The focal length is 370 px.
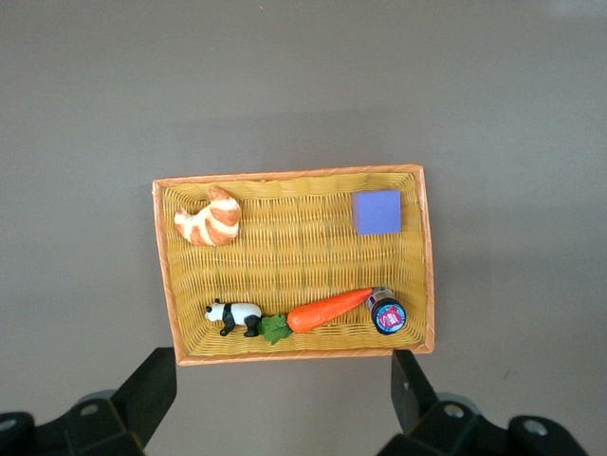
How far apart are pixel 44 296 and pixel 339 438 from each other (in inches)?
22.17

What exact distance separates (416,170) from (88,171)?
1.704 feet

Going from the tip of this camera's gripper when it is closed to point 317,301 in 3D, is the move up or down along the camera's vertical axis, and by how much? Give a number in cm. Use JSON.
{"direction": "down", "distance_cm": 5.2}

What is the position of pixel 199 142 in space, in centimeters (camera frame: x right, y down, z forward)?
(-17.2, -14.5, 59.1)

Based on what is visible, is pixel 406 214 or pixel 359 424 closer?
pixel 406 214

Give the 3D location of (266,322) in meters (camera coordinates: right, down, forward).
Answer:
(-0.065, 0.145, 0.589)

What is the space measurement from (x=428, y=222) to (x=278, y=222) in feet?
0.76

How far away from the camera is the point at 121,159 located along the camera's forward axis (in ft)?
1.95

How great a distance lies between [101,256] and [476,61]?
0.69m

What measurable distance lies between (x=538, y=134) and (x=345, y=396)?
53.8 centimetres

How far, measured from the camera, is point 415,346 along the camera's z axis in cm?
55.9

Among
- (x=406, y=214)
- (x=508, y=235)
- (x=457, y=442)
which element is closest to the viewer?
(x=457, y=442)

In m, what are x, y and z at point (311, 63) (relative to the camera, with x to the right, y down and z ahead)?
(0.008, -0.266, 0.577)

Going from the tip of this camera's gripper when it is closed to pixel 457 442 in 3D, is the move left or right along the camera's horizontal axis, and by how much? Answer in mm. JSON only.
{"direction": "right", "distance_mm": 48}

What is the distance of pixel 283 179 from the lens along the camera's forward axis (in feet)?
1.78

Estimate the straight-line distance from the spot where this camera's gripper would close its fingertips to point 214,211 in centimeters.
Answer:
41.5

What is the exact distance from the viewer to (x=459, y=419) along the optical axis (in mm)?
100

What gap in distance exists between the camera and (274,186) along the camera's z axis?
55.9cm

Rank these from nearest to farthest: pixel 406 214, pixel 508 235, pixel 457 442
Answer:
pixel 457 442, pixel 406 214, pixel 508 235

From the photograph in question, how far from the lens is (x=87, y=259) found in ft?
2.01

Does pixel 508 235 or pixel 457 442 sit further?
pixel 508 235

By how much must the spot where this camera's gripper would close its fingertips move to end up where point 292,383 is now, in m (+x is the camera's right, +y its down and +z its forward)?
(-0.014, 0.198, 0.468)

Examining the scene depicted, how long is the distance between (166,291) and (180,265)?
0.05 metres

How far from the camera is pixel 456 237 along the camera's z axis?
0.60 metres

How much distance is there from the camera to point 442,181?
0.59 metres

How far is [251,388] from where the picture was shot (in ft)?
2.08
